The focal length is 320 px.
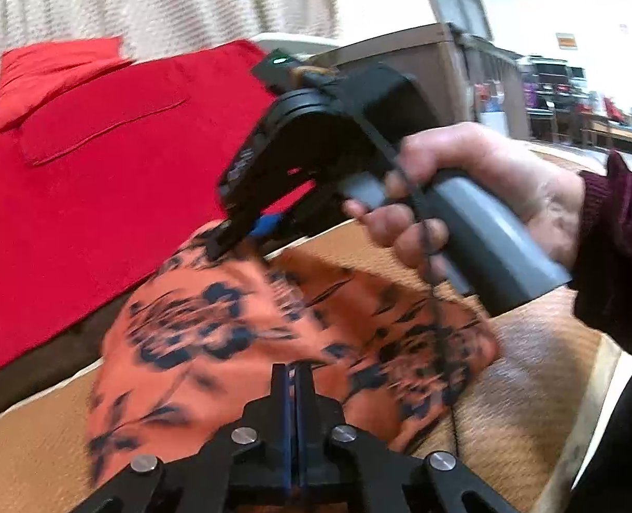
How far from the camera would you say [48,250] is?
39.7 centimetres

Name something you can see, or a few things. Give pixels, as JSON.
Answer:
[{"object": "woven straw mat", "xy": [2, 452]}, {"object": "red cushion", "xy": [49, 73]}]

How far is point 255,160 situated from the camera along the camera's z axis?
155mm

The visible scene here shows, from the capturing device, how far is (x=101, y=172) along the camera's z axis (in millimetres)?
478

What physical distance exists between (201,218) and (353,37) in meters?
1.11

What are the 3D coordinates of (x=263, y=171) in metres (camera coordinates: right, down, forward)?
(-0.027, -0.045, 0.163)

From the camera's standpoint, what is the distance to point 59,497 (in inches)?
6.02

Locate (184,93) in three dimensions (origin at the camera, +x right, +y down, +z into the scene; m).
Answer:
(-0.279, -0.371, 0.601)

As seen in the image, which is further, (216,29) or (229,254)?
(216,29)

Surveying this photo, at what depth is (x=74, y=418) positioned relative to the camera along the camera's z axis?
0.814ft

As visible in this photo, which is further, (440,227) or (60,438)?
(60,438)

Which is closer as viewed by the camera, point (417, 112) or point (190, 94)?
point (417, 112)

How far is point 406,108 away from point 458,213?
56mm

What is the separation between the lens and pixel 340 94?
0.14 meters

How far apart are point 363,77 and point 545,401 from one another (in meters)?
0.26

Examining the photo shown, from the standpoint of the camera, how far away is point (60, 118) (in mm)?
461

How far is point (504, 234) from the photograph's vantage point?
11.8 centimetres

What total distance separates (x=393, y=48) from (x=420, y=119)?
0.90 meters
